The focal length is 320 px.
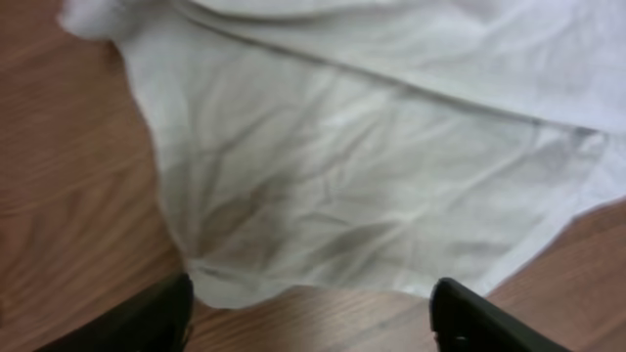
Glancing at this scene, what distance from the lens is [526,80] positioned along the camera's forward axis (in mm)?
238

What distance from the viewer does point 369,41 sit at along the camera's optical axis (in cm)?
22.4

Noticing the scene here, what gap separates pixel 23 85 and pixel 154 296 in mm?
225

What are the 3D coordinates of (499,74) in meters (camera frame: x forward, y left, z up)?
(0.236, -0.138, 0.076)

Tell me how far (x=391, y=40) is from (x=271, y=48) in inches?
3.37

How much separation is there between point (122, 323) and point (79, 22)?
8.95 inches

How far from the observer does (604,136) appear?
0.820ft

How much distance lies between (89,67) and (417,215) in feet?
0.838

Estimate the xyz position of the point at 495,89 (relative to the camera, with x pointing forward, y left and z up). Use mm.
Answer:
(237, -136, 66)

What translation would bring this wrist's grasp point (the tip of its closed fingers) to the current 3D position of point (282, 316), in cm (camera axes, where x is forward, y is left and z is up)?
(15.3, 2.4, -7.6)

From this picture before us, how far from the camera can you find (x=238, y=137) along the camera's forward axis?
0.742 feet

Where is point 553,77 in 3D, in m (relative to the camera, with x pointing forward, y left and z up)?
(0.239, -0.182, 0.076)

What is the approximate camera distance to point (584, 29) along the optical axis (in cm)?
23.6

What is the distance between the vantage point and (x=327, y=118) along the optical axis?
0.753ft

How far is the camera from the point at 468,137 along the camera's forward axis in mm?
240

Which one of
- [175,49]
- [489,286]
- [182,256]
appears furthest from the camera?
[489,286]

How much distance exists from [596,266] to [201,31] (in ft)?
1.194

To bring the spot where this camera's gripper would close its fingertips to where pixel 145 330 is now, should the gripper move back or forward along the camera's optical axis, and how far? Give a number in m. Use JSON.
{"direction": "back", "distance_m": 0.025}

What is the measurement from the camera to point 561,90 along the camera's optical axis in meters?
0.241

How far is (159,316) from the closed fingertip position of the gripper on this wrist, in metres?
0.041

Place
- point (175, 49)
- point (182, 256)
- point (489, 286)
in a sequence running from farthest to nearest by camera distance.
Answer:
point (489, 286) → point (182, 256) → point (175, 49)

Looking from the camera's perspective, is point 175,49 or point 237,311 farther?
point 237,311

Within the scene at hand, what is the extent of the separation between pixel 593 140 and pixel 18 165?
427mm

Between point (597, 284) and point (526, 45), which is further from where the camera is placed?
point (597, 284)

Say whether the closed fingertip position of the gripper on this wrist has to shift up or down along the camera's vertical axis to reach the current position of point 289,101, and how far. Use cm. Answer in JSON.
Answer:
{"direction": "up", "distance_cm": 8.7}

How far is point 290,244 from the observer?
24.1 cm

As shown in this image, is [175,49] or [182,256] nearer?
[175,49]
